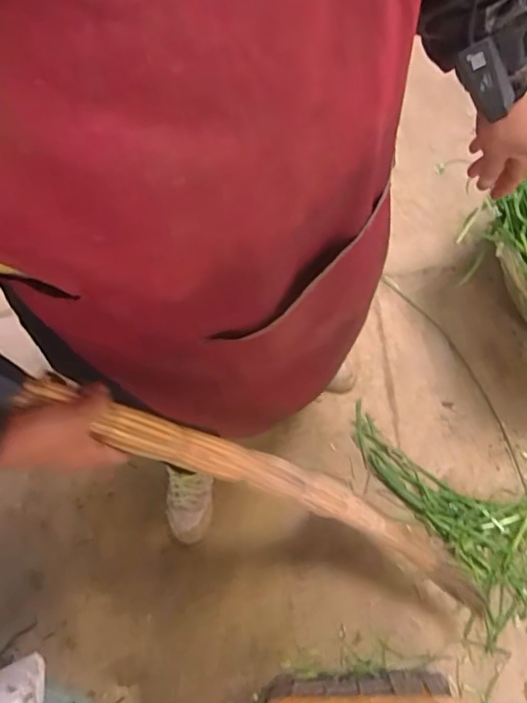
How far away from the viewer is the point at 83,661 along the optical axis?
1.08 meters

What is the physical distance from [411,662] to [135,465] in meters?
0.67

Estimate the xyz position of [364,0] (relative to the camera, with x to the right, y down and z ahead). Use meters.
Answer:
(0.049, -0.162, 0.265)

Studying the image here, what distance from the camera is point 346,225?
0.42 metres

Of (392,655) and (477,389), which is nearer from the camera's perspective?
(392,655)

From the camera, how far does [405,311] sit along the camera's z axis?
48.71 inches

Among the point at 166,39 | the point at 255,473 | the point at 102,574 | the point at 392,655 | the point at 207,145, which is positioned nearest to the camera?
the point at 166,39

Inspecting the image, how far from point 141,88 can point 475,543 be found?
3.402ft

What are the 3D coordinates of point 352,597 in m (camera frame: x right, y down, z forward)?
(0.175, 0.480, 1.033)

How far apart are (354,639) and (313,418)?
0.44m

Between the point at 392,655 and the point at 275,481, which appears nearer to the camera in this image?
the point at 275,481

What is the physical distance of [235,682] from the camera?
1027 millimetres

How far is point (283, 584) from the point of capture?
106.5 cm

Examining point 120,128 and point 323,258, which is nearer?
point 120,128

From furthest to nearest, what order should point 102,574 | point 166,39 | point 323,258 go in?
point 102,574 → point 323,258 → point 166,39

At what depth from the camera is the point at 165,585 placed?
43.85 inches

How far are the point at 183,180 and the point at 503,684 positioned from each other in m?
1.09

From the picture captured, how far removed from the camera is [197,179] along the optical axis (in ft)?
0.92

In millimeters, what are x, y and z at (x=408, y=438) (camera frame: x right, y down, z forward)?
(311, 187, 1135)

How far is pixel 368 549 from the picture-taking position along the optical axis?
1.06 meters

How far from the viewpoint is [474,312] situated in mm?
1222

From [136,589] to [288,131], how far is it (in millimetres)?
1049

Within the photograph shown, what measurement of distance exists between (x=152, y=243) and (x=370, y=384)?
3.102ft
